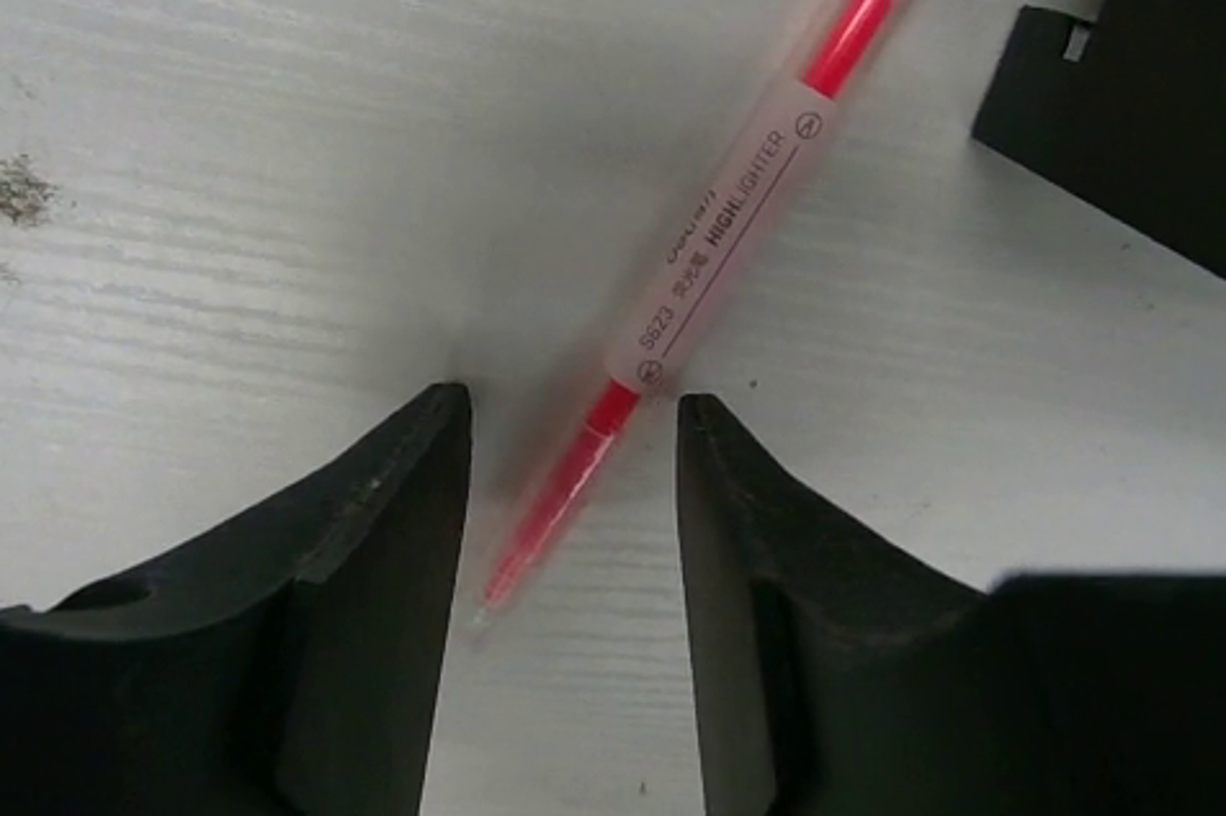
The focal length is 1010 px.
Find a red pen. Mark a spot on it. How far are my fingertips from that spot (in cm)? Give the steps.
Where the fingertips would meet: pixel (567, 408), depth ~ 14.9 cm
Red pen: pixel (773, 155), depth ~ 14.1 cm
Forward = object depth - fingertip depth = 14.1 - 14.9 = -0.8 cm
Right of the fingertips ~ 2.9 cm
Down from the fingertips ~ -3.6 cm
Total distance = sqrt(forward**2 + right**2 + down**2) = sqrt((-0.8)**2 + 2.9**2 + (-3.6)**2) = 4.7 cm
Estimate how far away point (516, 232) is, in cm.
14.2
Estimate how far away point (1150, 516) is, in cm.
17.0
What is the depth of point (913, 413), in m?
0.16
